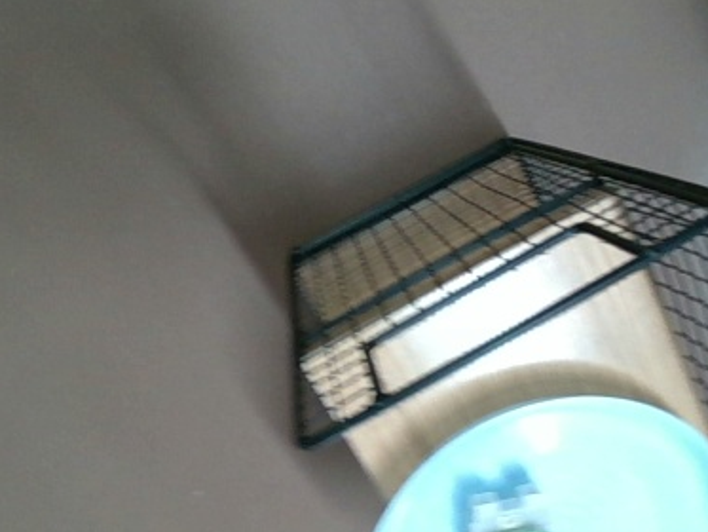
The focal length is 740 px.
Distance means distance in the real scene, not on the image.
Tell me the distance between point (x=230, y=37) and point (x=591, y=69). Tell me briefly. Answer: The distance is about 21.6cm.
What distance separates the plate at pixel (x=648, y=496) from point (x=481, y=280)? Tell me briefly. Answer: Close to 15.9cm.
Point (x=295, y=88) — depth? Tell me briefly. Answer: 43.8cm from the camera.
